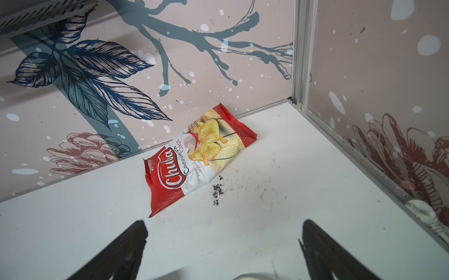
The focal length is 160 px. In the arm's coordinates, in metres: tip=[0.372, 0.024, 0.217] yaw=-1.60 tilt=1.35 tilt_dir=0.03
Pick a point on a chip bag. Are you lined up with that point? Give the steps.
Chip bag: at (184, 165)
Going straight down, the gripper lands: below the image
Offset right in the image: about -0.137 m
Offset up in the image: about 0.214 m
Image right, in the arm's axes = (cos(yaw), sin(yaw)) = (cos(-1.60), sin(-1.60)) = (-0.029, -1.000)
Image up, in the arm's axes = (-sin(yaw), cos(yaw)) = (1.000, -0.029)
Move = offset right * image right + offset up * image up = -0.137 * (-0.029, -1.000) + 0.214 * (1.000, -0.029) = (0.218, 0.131) m
Goal = tip + move = (0.372, 0.024) + (0.218, 0.131) = (0.590, 0.155) m
Length of the move = sqrt(0.218^2 + 0.131^2) = 0.254 m
Lined up (within 0.02 m)? 0.254 >= 0.02, so no
